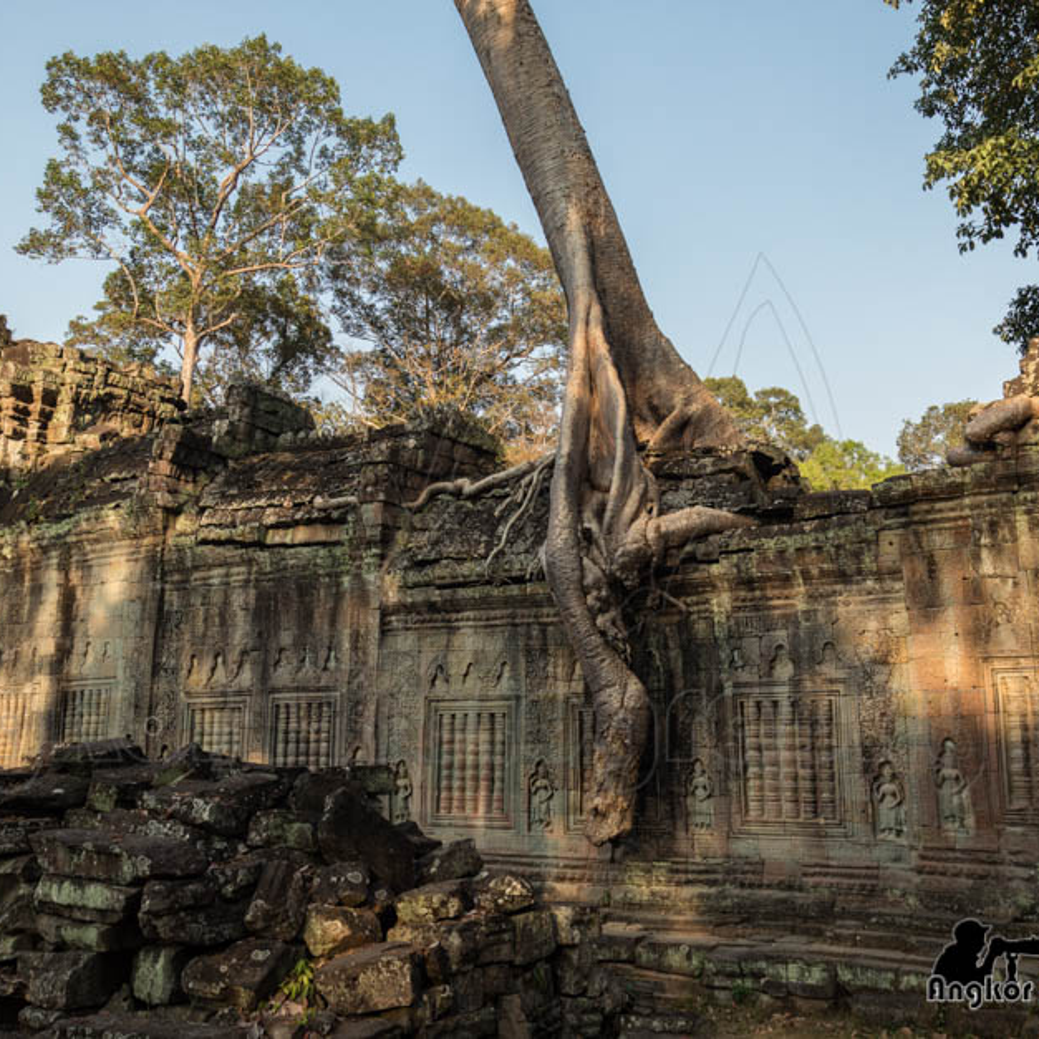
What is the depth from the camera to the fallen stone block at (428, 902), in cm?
503.5
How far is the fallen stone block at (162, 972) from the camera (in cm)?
480.5
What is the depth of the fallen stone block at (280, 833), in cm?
535.2
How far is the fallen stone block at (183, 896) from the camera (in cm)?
483.2
